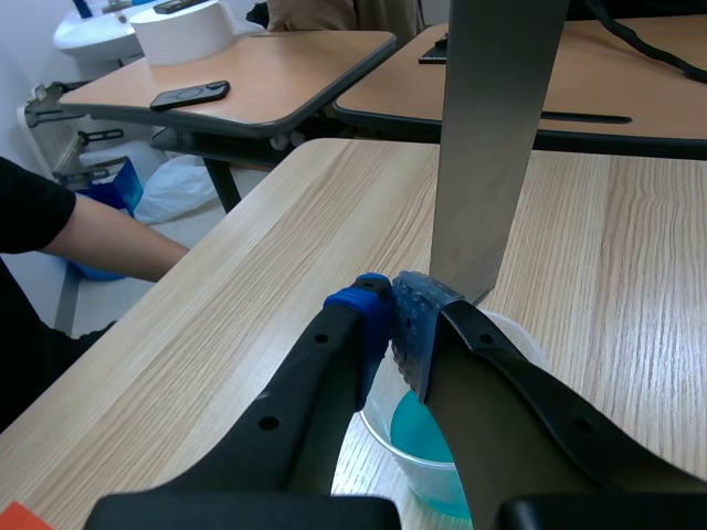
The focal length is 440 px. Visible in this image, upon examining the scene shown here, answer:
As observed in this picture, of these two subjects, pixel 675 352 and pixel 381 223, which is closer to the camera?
pixel 675 352

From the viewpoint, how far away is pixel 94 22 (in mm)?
2016

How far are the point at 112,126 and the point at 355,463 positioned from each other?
2550 mm

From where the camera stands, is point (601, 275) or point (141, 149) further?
point (141, 149)

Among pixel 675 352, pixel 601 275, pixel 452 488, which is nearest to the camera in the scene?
pixel 452 488

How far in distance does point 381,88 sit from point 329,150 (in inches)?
8.88

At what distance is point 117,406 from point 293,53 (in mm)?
906

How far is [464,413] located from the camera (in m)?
0.082

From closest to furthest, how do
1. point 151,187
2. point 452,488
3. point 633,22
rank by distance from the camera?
point 452,488 → point 633,22 → point 151,187

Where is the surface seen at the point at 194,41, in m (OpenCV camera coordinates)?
(-0.401, -0.578, 1.067)

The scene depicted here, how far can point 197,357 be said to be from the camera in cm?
36.9

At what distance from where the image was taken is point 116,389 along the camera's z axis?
357 mm

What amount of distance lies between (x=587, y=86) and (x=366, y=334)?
692 mm

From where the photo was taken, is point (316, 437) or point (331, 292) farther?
point (331, 292)

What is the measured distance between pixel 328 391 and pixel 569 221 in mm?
409

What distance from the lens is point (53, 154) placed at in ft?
6.290

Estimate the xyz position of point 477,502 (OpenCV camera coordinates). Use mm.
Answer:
(23, 43, 81)

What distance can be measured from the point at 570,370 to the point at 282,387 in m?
0.288

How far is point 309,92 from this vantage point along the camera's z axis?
81.2 cm

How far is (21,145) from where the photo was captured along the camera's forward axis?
174.3 cm

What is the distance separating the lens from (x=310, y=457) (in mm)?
64

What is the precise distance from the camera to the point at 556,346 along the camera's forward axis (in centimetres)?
31.8

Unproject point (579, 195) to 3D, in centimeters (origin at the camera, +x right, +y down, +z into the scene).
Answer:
(22.8, -8.0, 44.3)
